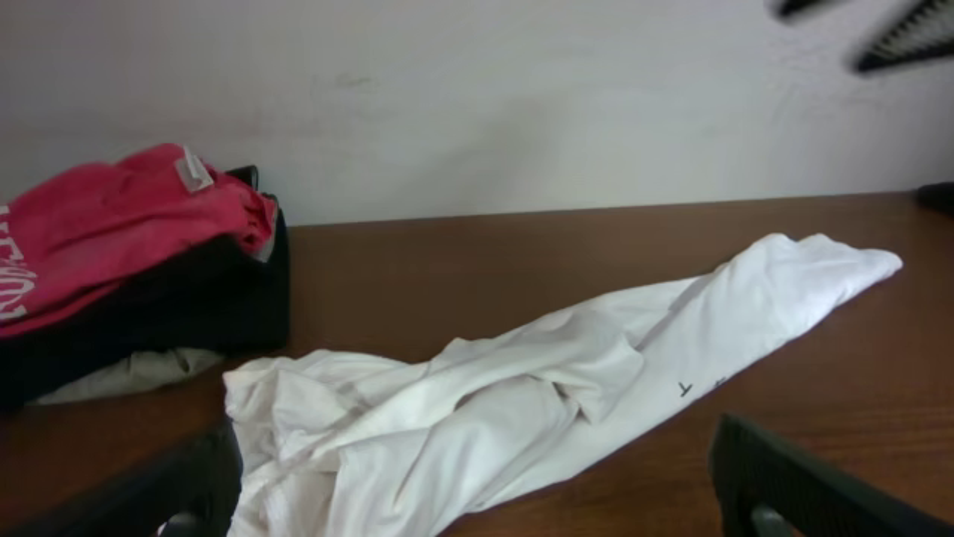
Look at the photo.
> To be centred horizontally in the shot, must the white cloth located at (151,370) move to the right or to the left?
Right
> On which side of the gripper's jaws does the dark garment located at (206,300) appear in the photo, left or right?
Left
